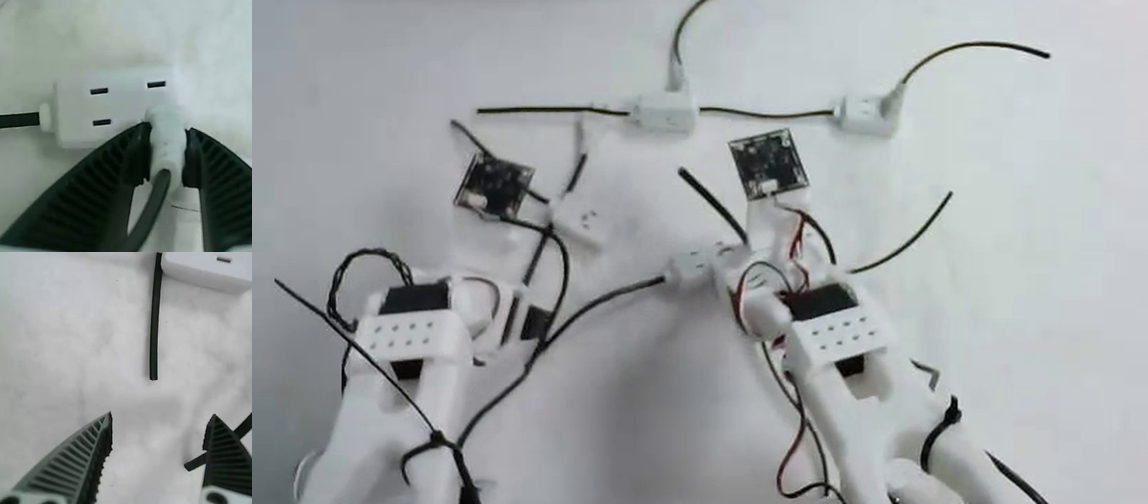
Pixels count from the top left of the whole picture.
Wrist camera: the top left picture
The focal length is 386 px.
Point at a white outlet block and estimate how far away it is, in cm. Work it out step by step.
Location: (111, 110)
Edge pixels: (39, 120), (172, 93)
Apparent size = √((172 - 39)² + (120 - 93)²) = 136 px
Real size ≈ 5.7 cm
Depth = focal length · real size / apparent size = 386 · 5.7 / 136 = 16.2 cm
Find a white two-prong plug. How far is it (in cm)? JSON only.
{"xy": [167, 129], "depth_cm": 13.1}
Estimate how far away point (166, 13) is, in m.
0.17
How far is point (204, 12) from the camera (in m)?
0.17
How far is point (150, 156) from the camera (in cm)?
12.7
